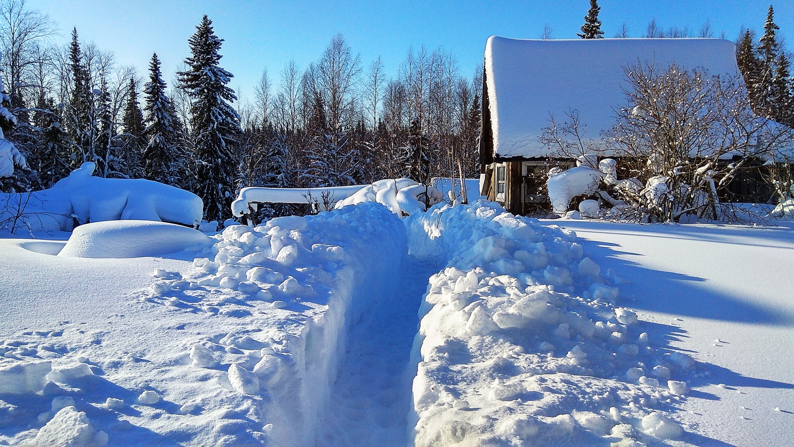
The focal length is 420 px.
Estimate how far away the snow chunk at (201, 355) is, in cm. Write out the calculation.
Opposite edges: (189, 357), (214, 357)
True size ≈ 13.5 cm
Size in pixels = 214 - 189 = 25 px
Distance from the camera = focal length · true size / size in pixels = 420 · 13.5 / 25 = 226.8 cm
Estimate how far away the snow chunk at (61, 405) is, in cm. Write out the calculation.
Opposite edges: (51, 410), (74, 400)
True size ≈ 10.8 cm
Size in pixels = √((74 - 51)² + (410 - 400)²) = 25 px
Distance from the camera = focal length · true size / size in pixels = 420 · 10.8 / 25 = 181.4 cm
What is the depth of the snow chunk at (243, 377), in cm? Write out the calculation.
Opposite edges: (227, 372), (259, 389)
True size ≈ 18.3 cm
Size in pixels = √((259 - 227)² + (389 - 372)²) = 36 px
Distance from the camera = focal length · true size / size in pixels = 420 · 18.3 / 36 = 213.5 cm
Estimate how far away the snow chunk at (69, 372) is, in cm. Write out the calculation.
Opposite edges: (47, 378), (90, 368)
True size ≈ 20.9 cm
Size in pixels = √((90 - 47)² + (378 - 368)²) = 44 px
Distance from the camera = focal length · true size / size in pixels = 420 · 20.9 / 44 = 199.5 cm
